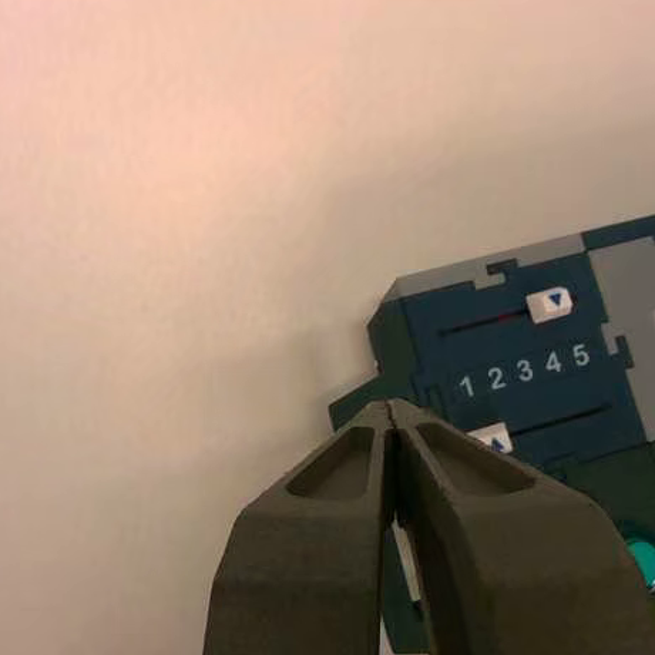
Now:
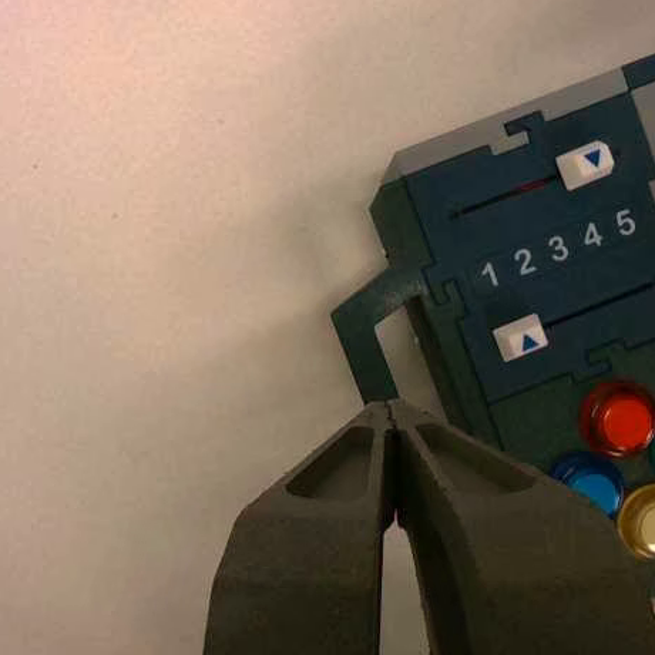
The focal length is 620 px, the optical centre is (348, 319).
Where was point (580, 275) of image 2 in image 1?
[542, 394]
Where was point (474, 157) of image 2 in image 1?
[460, 289]
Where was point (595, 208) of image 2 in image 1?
[557, 340]
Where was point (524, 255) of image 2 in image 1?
[496, 373]
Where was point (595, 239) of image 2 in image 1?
[556, 366]
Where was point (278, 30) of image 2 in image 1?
[306, 174]
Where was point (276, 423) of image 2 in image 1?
hidden
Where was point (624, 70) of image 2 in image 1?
[582, 235]
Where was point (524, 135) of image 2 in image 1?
[502, 277]
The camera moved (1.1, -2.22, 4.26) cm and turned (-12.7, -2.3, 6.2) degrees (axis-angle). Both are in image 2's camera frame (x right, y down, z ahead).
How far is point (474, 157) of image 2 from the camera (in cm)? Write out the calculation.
In image 1: (460, 289)
Lens distortion: small
Corrected for the turn = (460, 289) rotated by (12.7, 2.3, -6.2) degrees = (479, 133)
Parallax in y = 133 - 157 = -24 px
Pixels from centre = 133 - 319 = -186 px
Depth = (focal length * move down - pixels from centre * move ahead) / parallax = (620 * (-2.22) - (-186) * 4.26) / (-24) = (-1376.4 - (-792.36)) / (-24) = -584.04 / (-24) = 24.3 cm
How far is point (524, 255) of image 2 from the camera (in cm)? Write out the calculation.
In image 1: (496, 373)
Lens distortion: small
Corrected for the turn = (496, 373) rotated by (12.7, 2.3, -6.2) degrees = (522, 217)
Parallax in y = 217 - 255 = -38 px
Pixels from centre = 217 - 319 = -102 px
Depth = (focal length * move down - pixels from centre * move ahead) / parallax = (620 * (-2.22) - (-102) * 4.26) / (-38) = (-1376.4 - (-434.52)) / (-38) = -941.88 / (-38) = 24.8 cm
